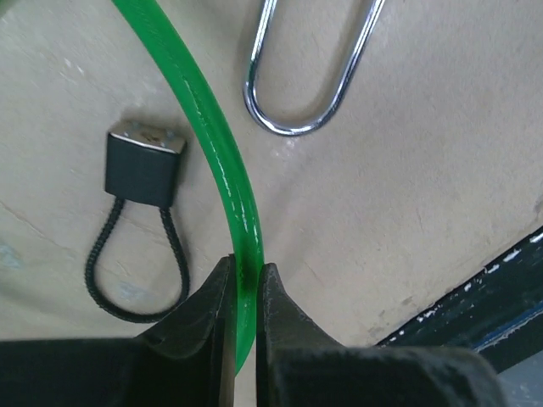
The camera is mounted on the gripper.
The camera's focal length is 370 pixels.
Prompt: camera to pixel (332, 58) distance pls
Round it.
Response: 16 centimeters or so.

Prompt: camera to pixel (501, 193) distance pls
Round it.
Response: 21 centimeters or so.

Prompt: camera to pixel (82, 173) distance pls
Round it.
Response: 18 centimeters or so.

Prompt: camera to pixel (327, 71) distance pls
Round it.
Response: 16 centimeters or so.

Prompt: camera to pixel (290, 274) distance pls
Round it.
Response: 23 centimeters or so.

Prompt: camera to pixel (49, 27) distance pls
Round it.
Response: 15 centimeters or so.

